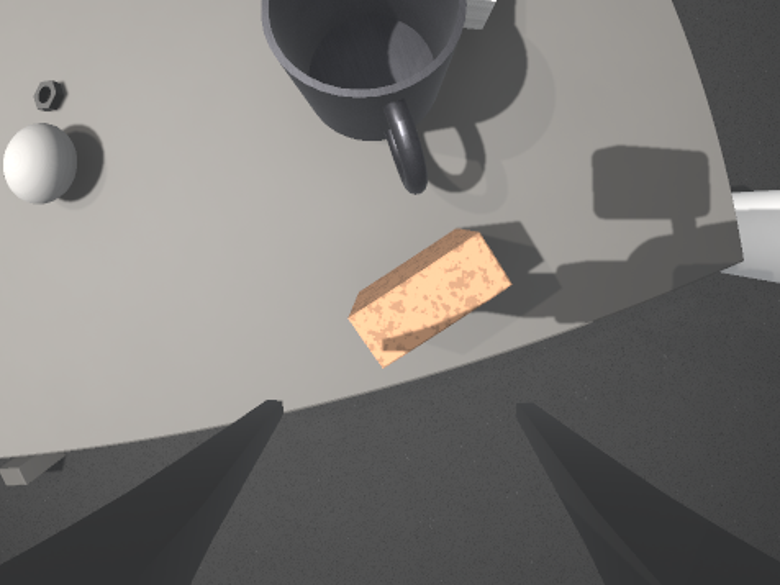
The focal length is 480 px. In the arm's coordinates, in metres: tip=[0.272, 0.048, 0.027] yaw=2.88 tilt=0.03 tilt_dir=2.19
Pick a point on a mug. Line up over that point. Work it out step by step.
Mug: pixel (367, 30)
Where the gripper would land: (396, 350)
Offset right in the picture ~ -0.019 m
Offset up in the picture ~ 0.166 m
Picture right, in the arm's axes = (cos(yaw), sin(yaw)) = (cos(2.88), sin(2.88)) = (-0.966, 0.259)
Picture up, in the arm's axes = (-sin(yaw), cos(yaw)) = (-0.259, -0.966)
Move = offset right * picture right + offset up * picture up = -0.019 * (-0.966, 0.259) + 0.166 * (-0.259, -0.966) = (-0.025, -0.165) m
Target = tip + move = (0.272, 0.048) + (-0.025, -0.165) = (0.247, -0.117) m
Distance to move = sqrt((-0.025)**2 + (-0.165)**2) = 0.167 m
Already lined up (within 0.02 m)? 0.167 >= 0.02, so no
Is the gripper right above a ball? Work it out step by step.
Ball: pixel (40, 163)
Where the gripper would land: (396, 350)
Offset right in the picture ~ -0.208 m
Offset up in the picture ~ 0.087 m
Picture right, in the arm's axes = (cos(yaw), sin(yaw)) = (cos(2.88), sin(2.88)) = (-0.966, 0.259)
Picture up, in the arm's axes = (-sin(yaw), cos(yaw)) = (-0.259, -0.966)
Move = offset right * picture right + offset up * picture up = -0.208 * (-0.966, 0.259) + 0.087 * (-0.259, -0.966) = (0.178, -0.138) m
Target = tip + move = (0.272, 0.048) + (0.178, -0.138) = (0.450, -0.090) m
Distance to move = sqrt(0.178**2 + (-0.138)**2) = 0.225 m
Lined up (within 0.02 m)? 0.225 >= 0.02, so no
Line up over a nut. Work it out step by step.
Nut: pixel (53, 99)
Where the gripper would land: (396, 350)
Offset right in the picture ~ -0.231 m
Offset up in the picture ~ 0.135 m
Picture right, in the arm's axes = (cos(yaw), sin(yaw)) = (cos(2.88), sin(2.88)) = (-0.966, 0.259)
Picture up, in the arm's axes = (-sin(yaw), cos(yaw)) = (-0.259, -0.966)
Move = offset right * picture right + offset up * picture up = -0.231 * (-0.966, 0.259) + 0.135 * (-0.259, -0.966) = (0.188, -0.190) m
Target = tip + move = (0.272, 0.048) + (0.188, -0.190) = (0.460, -0.142) m
Distance to move = sqrt(0.188**2 + (-0.190)**2) = 0.267 m
Already lined up (within 0.02 m)? 0.267 >= 0.02, so no
